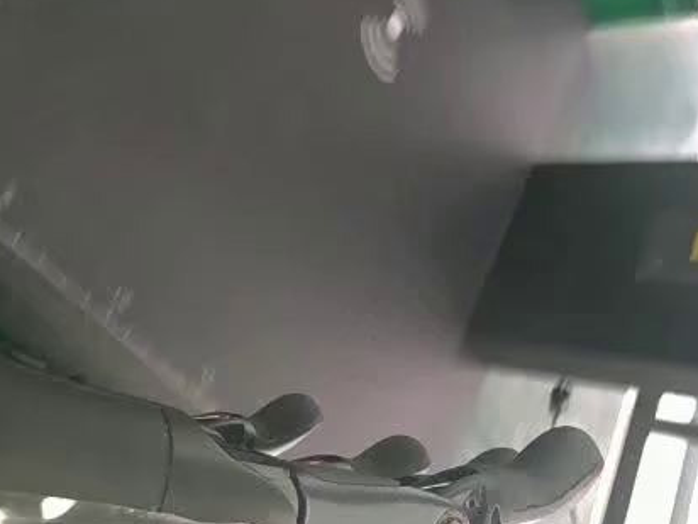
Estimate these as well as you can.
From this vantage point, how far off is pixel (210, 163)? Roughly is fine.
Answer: 25 centimetres.
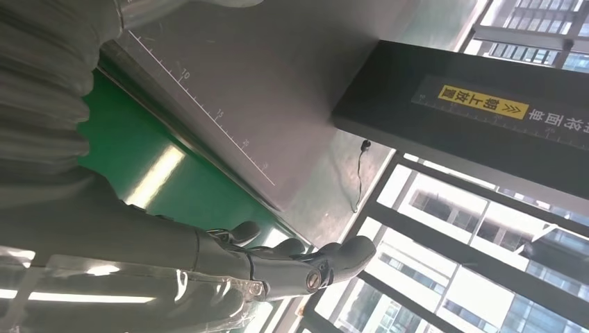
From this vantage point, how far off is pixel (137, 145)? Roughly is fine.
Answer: 25 centimetres.
